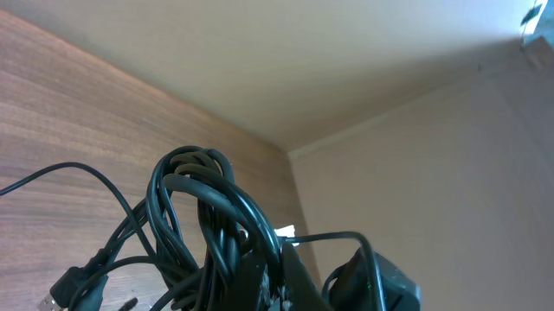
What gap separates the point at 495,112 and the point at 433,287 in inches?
19.38

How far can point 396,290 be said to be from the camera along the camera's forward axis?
9.22 inches

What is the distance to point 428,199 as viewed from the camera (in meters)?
0.775

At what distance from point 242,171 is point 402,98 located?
52.7 cm

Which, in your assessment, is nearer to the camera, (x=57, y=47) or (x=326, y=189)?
(x=57, y=47)

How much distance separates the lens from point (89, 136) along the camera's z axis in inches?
15.57

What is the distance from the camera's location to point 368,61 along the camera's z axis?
2.156 ft

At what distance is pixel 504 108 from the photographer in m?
0.736

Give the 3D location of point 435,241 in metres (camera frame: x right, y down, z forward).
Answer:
(0.422, 0.228, 0.743)

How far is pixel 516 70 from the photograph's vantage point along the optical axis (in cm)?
74.0

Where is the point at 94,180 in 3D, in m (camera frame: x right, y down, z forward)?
(-0.248, 0.033, 0.378)

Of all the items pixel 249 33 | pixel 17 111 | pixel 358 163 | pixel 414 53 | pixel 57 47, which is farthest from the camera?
pixel 358 163

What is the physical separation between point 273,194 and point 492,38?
2.261ft

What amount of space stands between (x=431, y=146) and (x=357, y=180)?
233mm

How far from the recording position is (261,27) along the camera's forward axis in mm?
498

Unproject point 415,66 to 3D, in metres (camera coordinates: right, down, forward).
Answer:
(0.353, -0.232, 0.716)

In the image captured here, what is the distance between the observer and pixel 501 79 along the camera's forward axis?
29.60 inches

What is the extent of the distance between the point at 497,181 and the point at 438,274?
0.281m

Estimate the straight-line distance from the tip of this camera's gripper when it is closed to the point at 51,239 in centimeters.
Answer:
33.8

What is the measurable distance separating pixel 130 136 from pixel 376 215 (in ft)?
2.249

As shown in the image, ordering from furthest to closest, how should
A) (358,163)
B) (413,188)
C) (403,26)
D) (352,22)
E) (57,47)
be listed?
(358,163) → (413,188) → (403,26) → (352,22) → (57,47)

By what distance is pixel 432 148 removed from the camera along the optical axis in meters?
0.799

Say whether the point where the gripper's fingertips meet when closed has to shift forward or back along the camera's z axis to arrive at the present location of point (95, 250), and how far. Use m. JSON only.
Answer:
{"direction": "forward", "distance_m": 0.251}

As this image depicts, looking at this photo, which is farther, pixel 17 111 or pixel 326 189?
pixel 326 189

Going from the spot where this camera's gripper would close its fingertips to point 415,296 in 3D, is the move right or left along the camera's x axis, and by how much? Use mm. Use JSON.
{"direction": "right", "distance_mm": 118}

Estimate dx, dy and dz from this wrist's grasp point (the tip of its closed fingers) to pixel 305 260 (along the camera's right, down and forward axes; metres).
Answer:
(0.081, 0.271, 0.722)
